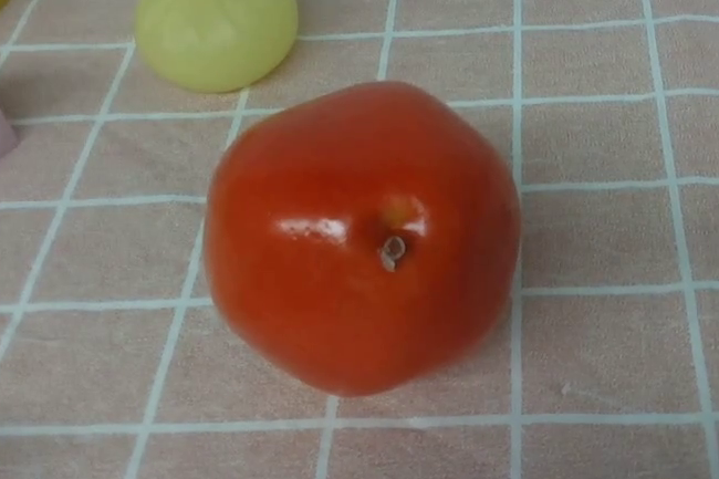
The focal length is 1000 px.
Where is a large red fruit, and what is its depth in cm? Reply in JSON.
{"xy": [365, 200], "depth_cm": 22.0}
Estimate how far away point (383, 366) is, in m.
0.23
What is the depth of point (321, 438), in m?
0.26
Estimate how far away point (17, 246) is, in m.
0.32
